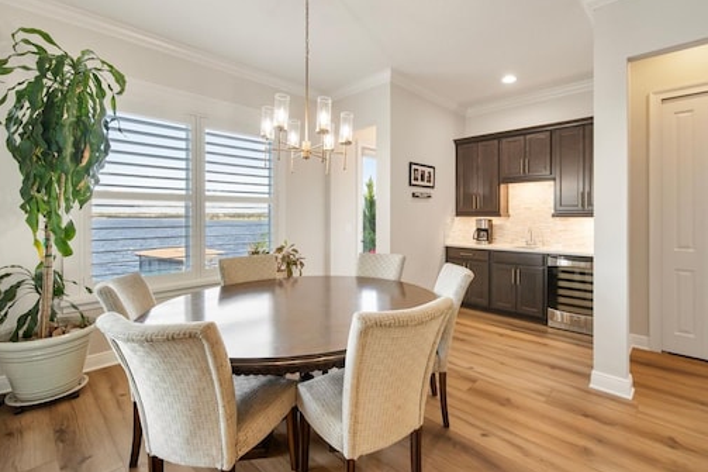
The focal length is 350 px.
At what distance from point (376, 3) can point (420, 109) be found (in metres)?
1.76

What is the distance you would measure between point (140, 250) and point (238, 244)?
2.90ft

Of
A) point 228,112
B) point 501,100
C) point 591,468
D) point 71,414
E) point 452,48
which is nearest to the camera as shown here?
point 591,468

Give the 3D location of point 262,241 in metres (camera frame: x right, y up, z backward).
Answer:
(-0.99, -0.07, -4.08)

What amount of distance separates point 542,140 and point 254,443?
420 cm

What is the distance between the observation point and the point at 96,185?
9.42ft

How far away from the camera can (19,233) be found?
2815 millimetres

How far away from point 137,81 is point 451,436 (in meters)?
3.70

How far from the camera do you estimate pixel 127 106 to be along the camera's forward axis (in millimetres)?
3203

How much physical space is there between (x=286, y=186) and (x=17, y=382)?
2.68 metres

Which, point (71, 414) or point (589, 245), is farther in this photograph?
point (589, 245)

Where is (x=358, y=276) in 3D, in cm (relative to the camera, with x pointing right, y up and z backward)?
(5, -33, -280)

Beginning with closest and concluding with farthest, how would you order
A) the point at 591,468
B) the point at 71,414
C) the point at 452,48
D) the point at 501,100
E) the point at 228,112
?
the point at 591,468, the point at 71,414, the point at 452,48, the point at 228,112, the point at 501,100

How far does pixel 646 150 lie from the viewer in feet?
9.61

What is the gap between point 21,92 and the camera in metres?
2.40

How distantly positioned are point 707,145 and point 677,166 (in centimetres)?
25

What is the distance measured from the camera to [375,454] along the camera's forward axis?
1859 mm

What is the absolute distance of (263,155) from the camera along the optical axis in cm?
408

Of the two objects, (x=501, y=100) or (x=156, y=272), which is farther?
(x=501, y=100)

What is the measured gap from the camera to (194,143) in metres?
3.59

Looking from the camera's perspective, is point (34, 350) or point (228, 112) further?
point (228, 112)

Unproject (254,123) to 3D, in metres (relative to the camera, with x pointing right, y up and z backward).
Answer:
(-1.05, 1.22, -3.95)

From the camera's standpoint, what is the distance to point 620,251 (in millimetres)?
2227
